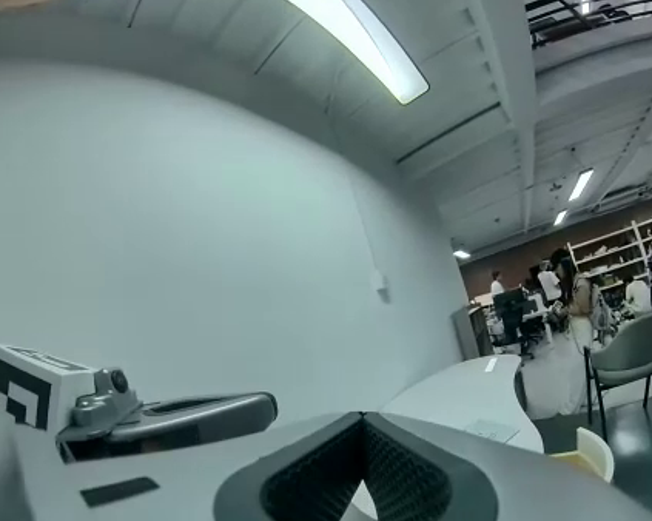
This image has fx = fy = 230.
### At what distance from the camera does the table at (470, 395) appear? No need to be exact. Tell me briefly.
Somewhere near 692 millimetres.

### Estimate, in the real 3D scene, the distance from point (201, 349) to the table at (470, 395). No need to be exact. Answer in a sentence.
It comes to 933 millimetres.

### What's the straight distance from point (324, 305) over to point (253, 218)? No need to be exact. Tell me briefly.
Straight line: 411 millimetres.

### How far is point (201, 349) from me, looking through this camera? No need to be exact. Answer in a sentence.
Point (201, 349) sits about 552 millimetres away.

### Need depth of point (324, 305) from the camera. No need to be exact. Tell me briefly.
Estimated at 889 millimetres.

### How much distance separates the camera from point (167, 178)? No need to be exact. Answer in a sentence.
I'd say 661 millimetres.

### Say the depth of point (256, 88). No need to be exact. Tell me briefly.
Roughly 1120 millimetres.

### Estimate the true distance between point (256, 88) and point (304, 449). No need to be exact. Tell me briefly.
1477 millimetres

